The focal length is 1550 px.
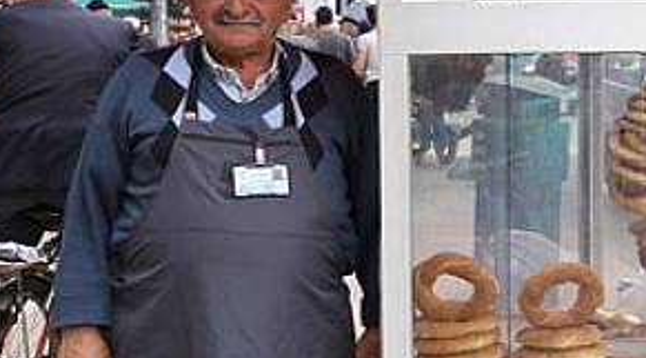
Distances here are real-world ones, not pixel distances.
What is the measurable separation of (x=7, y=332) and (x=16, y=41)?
1051mm

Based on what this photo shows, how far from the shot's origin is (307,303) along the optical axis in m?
3.34

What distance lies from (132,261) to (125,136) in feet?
0.89

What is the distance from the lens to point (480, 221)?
10.7ft

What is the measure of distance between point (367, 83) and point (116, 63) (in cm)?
230

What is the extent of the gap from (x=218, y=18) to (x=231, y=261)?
1.76ft

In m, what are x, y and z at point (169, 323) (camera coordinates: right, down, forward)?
(-0.33, 0.31, 3.34)

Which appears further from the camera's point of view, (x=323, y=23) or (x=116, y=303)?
(x=323, y=23)

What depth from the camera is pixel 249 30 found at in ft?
11.2

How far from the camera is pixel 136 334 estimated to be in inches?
134

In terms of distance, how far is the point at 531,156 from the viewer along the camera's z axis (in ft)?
10.6

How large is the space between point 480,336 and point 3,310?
9.25 feet

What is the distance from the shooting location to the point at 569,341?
3.22 m

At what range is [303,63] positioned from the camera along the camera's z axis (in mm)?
3524

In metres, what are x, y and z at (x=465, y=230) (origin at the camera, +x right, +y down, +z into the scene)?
(0.30, 0.11, 3.26)

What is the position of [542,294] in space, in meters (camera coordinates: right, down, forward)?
(0.47, 0.25, 3.28)

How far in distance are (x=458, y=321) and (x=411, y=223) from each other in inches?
9.1

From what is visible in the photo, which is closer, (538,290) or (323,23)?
(538,290)

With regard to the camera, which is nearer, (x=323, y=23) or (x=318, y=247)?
(x=318, y=247)

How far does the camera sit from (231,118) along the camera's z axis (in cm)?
339

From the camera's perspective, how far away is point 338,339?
3.42 m
